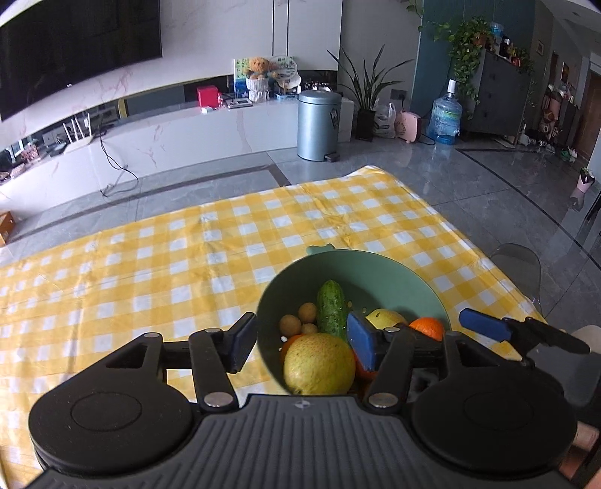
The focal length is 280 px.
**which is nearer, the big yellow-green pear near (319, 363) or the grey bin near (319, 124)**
the big yellow-green pear

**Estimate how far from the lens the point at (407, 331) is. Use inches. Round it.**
4 inches

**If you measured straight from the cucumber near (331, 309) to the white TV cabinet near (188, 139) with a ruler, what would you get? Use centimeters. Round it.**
150 centimeters

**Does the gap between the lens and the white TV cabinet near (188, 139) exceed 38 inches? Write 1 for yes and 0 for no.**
1

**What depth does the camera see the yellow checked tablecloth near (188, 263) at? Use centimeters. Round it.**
41 centimeters

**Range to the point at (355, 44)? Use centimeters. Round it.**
160 centimeters

